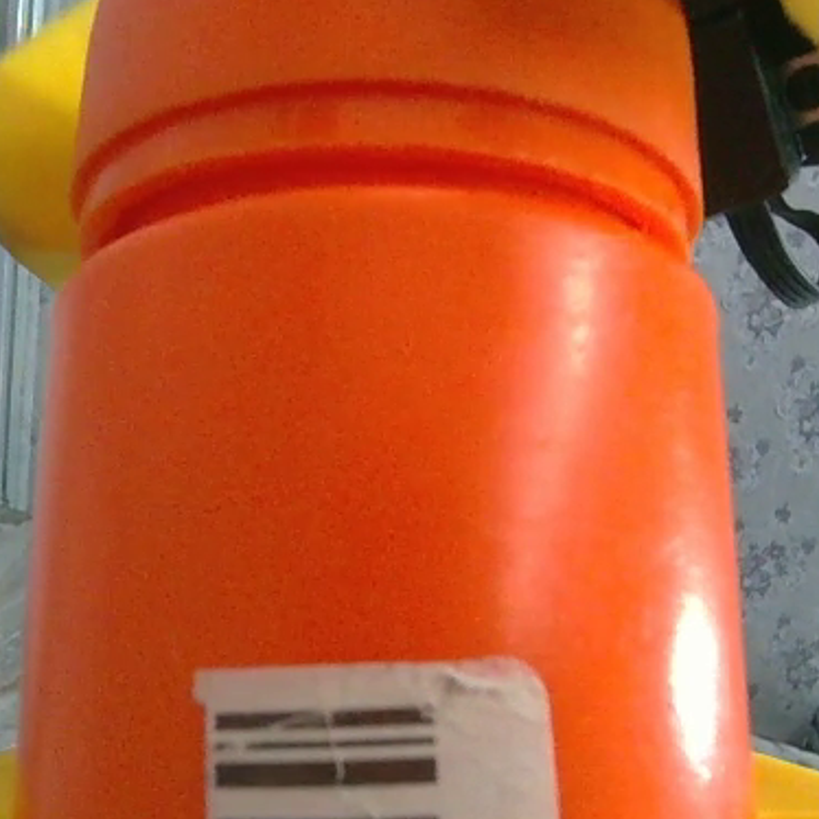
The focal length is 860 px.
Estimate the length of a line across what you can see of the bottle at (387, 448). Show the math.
Real span ≈ 4.8 cm
Opposite edges: (44, 448), (725, 448)
Apparent span = 725 - 44 = 681 px
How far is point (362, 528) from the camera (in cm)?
4.9
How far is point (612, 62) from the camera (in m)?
0.06
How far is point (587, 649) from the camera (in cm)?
5.1
